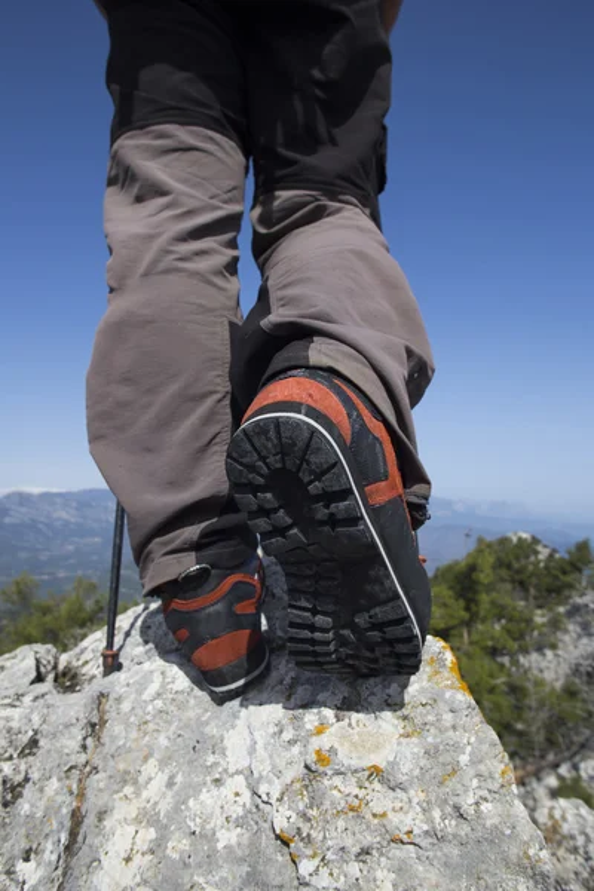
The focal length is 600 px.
Q: What is the distance between the camera and the hiking boot located at <334, 524>?
A. 23.9 cm
B. 13.8 cm
C. 8.0 cm
D. 41.3 cm
A: D
Q: Along the viewing direction, how far away is the trekking pole located at <113, 596>?
A. 68.8 cm
B. 28.3 cm
C. 44.1 cm
A: A
Q: Guess how far the surface at <140, 467> is from the lens.
A. 32.2 cm
B. 50.0 cm
C. 20.7 cm
A: B
Q: How far off is the surface at <162, 536> from whoever took this picture?
A. 79.7 cm
B. 32.4 cm
C. 125.1 cm
D. 50.8 cm
A: D
Q: how far away is the trekking pole located at <113, 596> from the hiking boot located at <334, 524>
A. 38.0 cm
B. 54.0 cm
A: A
Q: Checking: how far is the surface at <440, 731> from the surface at <423, 765>, in centimetres?
A: 3.3 cm
Q: For this image, determine the depth of the surface at <440, 731>.
A. 50.4 cm
B. 32.0 cm
A: A
Q: What's the distance from my viewpoint to the surface at <423, 765>?
A. 48.4 cm
B. 82.2 cm
A: A
